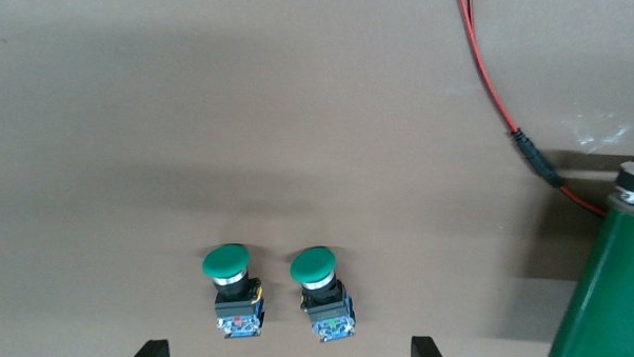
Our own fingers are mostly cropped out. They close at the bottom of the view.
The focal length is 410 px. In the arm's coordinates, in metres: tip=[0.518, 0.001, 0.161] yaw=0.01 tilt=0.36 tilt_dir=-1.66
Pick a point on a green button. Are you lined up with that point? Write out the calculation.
Green button: at (226, 259)
Going straight down, the gripper lands at: (311, 177)
Offset right in the picture ≈ -0.069 m
Offset up in the picture ≈ -0.062 m
Picture right, in the arm's axes = (cos(yaw), sin(yaw)) = (cos(0.01), sin(0.01)) = (1.000, 0.010)
Picture up, in the arm's axes = (-sin(yaw), cos(yaw)) = (-0.010, 1.000)
Move = offset right * picture right + offset up * picture up = -0.069 * (1.000, 0.010) + (-0.062) * (-0.010, 1.000) = (-0.068, -0.063) m
New position = tip + move = (0.518, 0.001) + (-0.068, -0.063) = (0.450, -0.062) m
Distance to move = sqrt((-0.068)^2 + (-0.063)^2) = 0.093 m
Lined up (within 0.02 m)? 0.093 >= 0.02, so no
